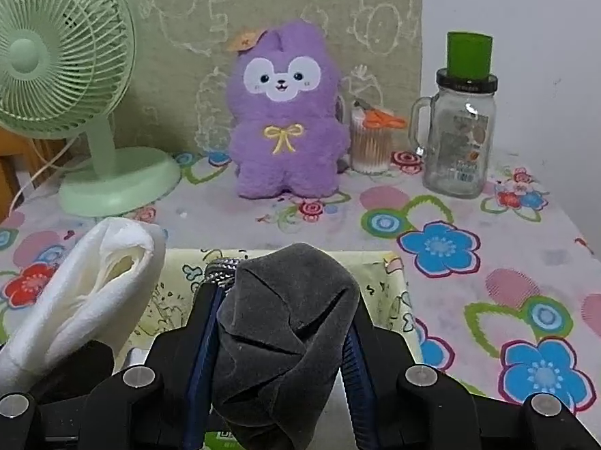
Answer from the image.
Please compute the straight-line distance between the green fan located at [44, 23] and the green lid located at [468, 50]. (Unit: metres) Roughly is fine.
That's roughly 0.43 m.

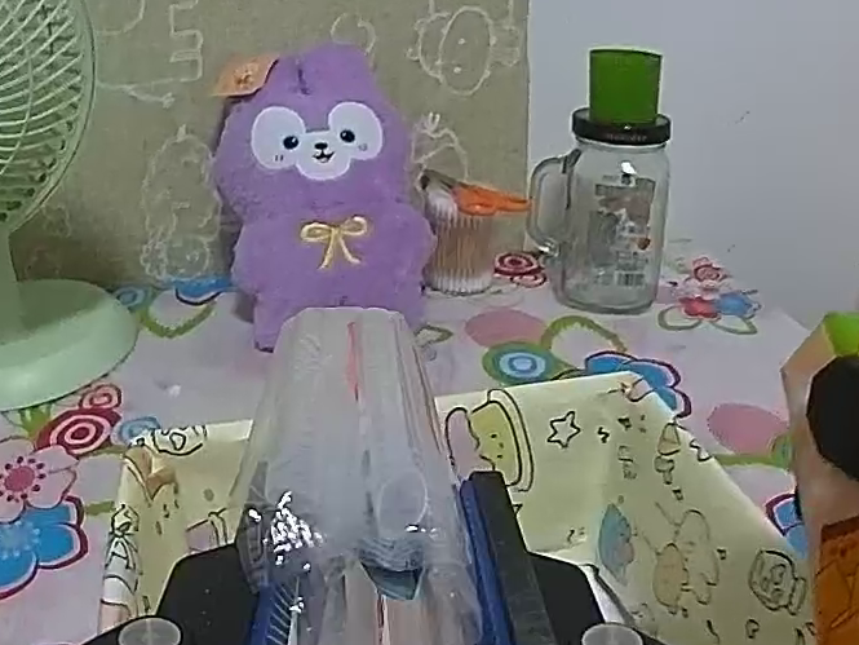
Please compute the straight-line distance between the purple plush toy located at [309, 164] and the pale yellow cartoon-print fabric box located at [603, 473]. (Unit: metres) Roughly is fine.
That's roughly 0.30 m.

